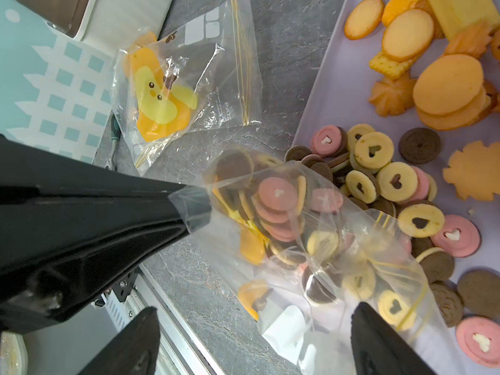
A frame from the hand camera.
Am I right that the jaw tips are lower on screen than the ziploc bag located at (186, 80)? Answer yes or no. yes
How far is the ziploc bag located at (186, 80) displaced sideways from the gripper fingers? 9.8 cm to the left
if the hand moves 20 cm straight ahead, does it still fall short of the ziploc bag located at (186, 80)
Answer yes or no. yes
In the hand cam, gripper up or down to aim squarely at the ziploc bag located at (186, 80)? up
